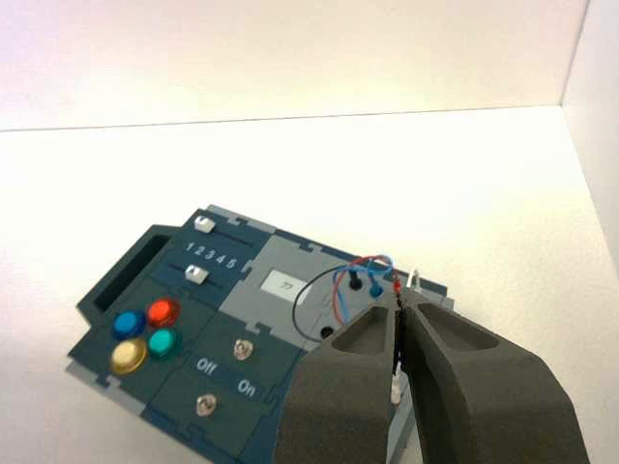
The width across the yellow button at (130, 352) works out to three centimetres.
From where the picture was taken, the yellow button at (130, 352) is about thirty-eight centimetres away.
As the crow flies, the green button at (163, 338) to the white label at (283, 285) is twelve centimetres.
